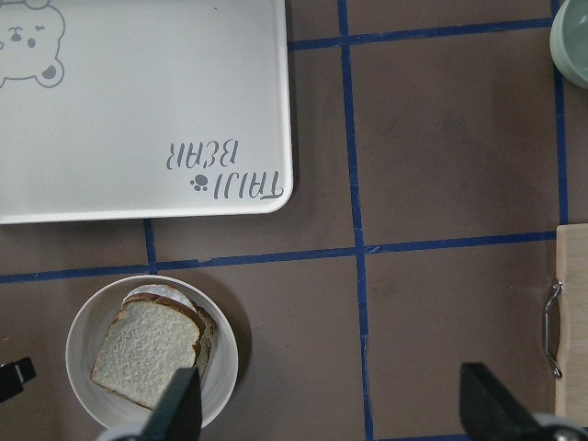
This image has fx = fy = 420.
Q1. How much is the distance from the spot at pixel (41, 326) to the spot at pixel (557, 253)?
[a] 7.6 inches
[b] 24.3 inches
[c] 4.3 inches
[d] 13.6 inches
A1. [b] 24.3 inches

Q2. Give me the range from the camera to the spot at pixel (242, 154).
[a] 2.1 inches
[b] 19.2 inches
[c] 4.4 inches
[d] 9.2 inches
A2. [b] 19.2 inches

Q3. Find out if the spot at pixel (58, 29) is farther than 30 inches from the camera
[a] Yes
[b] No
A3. [b] No

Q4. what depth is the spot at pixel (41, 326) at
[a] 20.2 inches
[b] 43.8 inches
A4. [a] 20.2 inches

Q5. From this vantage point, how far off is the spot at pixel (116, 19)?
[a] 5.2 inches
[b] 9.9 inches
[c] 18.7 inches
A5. [c] 18.7 inches

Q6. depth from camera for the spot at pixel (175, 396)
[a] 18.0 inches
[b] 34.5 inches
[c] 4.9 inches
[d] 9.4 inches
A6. [c] 4.9 inches

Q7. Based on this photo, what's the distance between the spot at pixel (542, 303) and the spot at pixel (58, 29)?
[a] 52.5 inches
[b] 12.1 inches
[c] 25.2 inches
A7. [c] 25.2 inches

